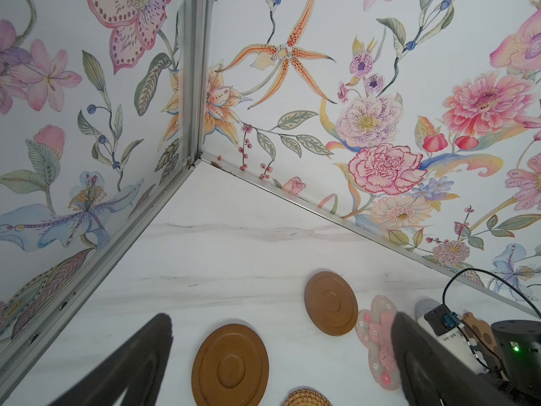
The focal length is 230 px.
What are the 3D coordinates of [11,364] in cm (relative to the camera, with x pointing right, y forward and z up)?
(-34.1, 32.4, -20.0)

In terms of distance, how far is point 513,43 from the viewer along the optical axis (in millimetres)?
311

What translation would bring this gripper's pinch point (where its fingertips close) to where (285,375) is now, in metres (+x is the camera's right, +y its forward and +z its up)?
(0.021, 0.261, -0.199)

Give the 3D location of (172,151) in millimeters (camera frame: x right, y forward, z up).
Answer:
(-227, 543, 113)

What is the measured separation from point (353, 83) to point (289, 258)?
13.45 inches

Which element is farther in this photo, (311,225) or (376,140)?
(311,225)

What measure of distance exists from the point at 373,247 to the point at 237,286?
352mm

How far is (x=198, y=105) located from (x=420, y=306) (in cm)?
64.9

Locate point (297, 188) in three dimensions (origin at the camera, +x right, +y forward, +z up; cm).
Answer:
(7.3, 60.2, 3.7)

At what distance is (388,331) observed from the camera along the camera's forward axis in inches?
17.47

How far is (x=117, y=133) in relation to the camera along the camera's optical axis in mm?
363

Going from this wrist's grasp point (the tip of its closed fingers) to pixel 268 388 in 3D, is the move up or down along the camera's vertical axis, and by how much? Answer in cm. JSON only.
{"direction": "down", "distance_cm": 20.5}

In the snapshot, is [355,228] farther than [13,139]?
Yes

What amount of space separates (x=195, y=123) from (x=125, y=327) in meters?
0.386

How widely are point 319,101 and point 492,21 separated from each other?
268mm

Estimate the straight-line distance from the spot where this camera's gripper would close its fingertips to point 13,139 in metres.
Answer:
0.315

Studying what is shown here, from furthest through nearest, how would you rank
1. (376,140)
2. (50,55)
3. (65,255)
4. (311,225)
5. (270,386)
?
(311,225)
(376,140)
(65,255)
(270,386)
(50,55)

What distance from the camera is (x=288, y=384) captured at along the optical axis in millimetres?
350

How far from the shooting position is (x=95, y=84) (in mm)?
293

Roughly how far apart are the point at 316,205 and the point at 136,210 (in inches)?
16.88

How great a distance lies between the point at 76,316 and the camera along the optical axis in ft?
1.086

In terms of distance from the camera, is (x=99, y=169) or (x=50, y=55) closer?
(x=50, y=55)

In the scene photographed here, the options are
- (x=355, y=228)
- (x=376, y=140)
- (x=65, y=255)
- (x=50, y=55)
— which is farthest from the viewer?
(x=355, y=228)

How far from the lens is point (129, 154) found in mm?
410

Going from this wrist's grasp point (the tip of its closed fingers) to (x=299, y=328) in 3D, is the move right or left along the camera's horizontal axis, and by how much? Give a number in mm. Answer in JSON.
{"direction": "right", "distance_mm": 48}

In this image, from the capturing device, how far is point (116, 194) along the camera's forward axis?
422 millimetres

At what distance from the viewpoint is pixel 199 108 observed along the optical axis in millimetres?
515
